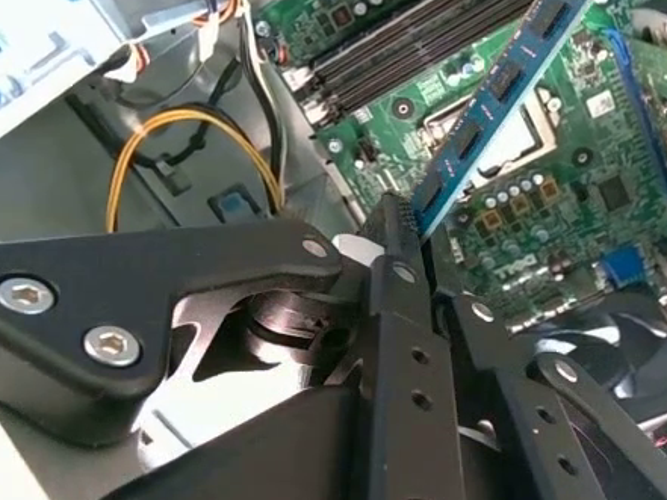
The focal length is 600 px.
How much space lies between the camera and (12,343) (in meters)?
0.070

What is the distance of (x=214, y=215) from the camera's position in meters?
0.380

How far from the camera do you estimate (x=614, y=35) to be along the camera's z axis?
0.981ft

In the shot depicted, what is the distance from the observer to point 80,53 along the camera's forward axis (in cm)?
18.4

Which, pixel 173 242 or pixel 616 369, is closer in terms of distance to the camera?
pixel 173 242

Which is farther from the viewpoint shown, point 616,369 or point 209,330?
point 616,369

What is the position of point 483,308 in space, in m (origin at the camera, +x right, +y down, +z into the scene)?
(0.033, 0.013, 0.129)

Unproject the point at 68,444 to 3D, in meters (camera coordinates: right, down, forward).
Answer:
(-0.033, 0.024, 0.074)

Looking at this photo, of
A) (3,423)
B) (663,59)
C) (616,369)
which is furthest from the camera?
(616,369)

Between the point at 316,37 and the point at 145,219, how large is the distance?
142 mm

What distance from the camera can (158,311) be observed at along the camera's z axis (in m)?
0.084

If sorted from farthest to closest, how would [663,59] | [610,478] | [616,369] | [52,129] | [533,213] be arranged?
[533,213]
[52,129]
[616,369]
[663,59]
[610,478]

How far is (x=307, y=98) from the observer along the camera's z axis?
31.7 cm

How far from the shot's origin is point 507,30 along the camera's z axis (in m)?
0.310

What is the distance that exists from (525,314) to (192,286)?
32.8 cm

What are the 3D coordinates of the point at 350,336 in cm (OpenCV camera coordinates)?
(0.3, 1.7, 11.8)

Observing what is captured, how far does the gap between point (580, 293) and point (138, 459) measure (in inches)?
13.43

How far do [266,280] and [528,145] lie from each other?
10.32 inches

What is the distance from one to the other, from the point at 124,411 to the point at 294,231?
0.055 m

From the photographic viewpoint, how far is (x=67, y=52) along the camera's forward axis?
0.605ft

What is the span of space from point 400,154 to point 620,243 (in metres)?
0.147

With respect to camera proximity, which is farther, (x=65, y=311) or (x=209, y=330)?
(x=209, y=330)

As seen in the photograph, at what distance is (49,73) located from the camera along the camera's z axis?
18.8cm
